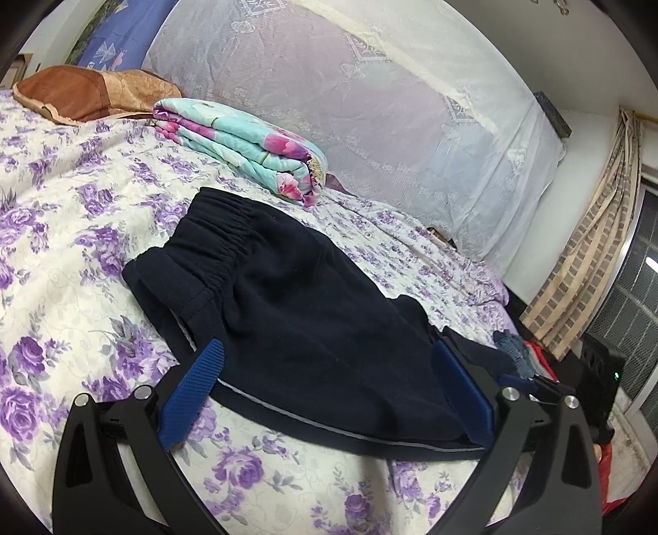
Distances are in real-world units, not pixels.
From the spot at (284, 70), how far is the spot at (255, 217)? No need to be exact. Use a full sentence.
The distance separating the spot at (284, 70) and the spot at (255, 217) is roughly 82 centimetres.

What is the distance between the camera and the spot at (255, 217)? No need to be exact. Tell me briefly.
The spot at (255, 217) sits 18 centimetres from the camera.

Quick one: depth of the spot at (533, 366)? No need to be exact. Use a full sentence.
The spot at (533, 366) appears at a camera distance of 51 centimetres.

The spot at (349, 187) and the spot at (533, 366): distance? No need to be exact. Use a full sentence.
A straight line from the spot at (349, 187) to the spot at (533, 366) would be 88 centimetres long.

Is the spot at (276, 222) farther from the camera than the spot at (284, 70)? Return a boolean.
False

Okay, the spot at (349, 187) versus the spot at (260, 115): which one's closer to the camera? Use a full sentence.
Weighing the spot at (349, 187) against the spot at (260, 115) for camera distance, the nearer is the spot at (260, 115).

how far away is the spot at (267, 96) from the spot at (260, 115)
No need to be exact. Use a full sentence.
The real-world distance between the spot at (260, 115) and the spot at (267, 96) is approximately 7 centimetres.

